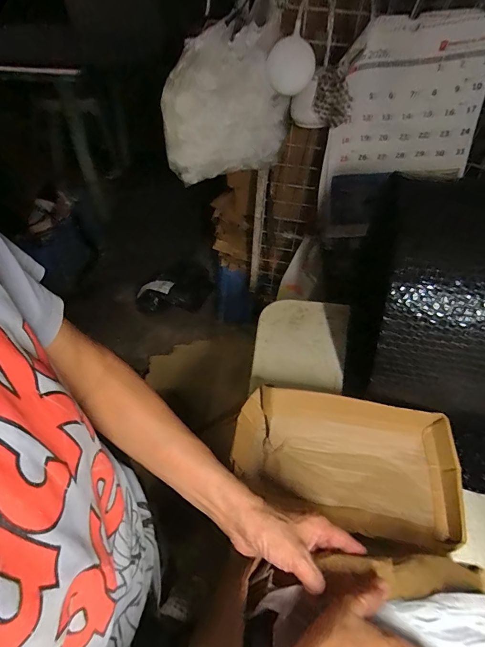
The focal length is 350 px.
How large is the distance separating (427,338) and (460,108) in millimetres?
544

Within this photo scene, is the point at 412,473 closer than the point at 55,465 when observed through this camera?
No

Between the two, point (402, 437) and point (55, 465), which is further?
point (402, 437)

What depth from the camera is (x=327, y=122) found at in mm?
727

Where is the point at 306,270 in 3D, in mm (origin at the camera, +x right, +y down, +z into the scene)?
(188, -157, 1044)

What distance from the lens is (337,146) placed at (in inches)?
32.65

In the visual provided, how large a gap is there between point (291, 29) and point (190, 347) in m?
0.998

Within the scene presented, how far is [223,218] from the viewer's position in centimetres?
121.9

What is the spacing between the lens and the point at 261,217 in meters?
1.026

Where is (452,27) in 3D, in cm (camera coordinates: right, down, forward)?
(36.3, -51.2, 61.4)

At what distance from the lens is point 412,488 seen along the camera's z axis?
0.513 metres

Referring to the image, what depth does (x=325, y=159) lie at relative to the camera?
2.841 feet

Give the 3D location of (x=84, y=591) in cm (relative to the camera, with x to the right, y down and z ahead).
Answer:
(-10.0, 17.0, 22.5)

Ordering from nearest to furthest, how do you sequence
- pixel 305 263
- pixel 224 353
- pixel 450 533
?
pixel 450 533, pixel 305 263, pixel 224 353

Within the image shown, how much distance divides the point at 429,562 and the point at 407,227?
70.6 centimetres

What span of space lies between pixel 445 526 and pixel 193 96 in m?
0.797

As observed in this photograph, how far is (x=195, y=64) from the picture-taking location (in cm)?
65.7

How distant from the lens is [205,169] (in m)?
0.760

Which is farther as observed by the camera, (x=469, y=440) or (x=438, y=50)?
(x=438, y=50)

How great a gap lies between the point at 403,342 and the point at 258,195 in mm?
649

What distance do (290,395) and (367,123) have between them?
62.1 cm

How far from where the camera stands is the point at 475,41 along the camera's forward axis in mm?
625

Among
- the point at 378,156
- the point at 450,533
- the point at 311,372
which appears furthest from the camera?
the point at 378,156
